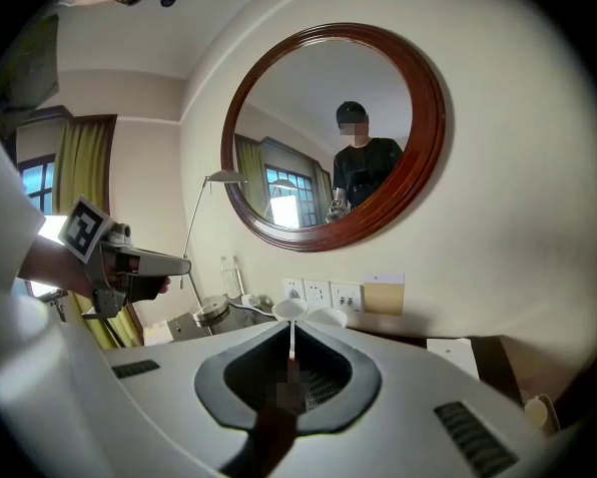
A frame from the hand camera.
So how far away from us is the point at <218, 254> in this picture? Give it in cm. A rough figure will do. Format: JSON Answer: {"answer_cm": 82}
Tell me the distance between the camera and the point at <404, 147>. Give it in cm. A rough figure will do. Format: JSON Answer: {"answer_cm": 26}
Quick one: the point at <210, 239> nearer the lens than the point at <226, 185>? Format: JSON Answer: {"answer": false}
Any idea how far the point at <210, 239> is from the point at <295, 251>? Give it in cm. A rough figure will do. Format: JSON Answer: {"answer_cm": 66}
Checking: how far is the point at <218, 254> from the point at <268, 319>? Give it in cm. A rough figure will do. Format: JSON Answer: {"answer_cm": 52}
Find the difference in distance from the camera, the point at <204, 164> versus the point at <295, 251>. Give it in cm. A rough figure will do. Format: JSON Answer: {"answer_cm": 31}
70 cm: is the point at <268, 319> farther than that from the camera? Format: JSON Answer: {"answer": false}
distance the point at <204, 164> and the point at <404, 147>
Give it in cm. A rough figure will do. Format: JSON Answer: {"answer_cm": 97}
